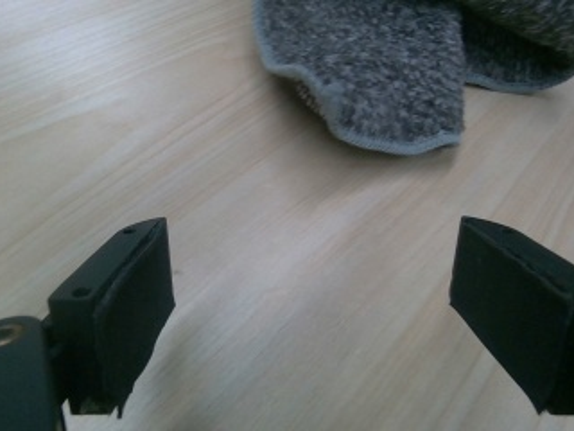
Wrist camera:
So how far away from us is the cloth at pixel (422, 67) in this picture? Answer in a sentence.
It's roughly 6.9 in from the lens.
Tell me the distance from the camera to the surface at (226, 33). Tell me briefly.
Estimated at 8.2 in.
Say the depth of the surface at (262, 205). Answer in a sentence.
That's 5.9 in.
The surface at (189, 167) or the surface at (234, 88), which one's closer? Tell me briefly.
The surface at (189, 167), by the look of it.
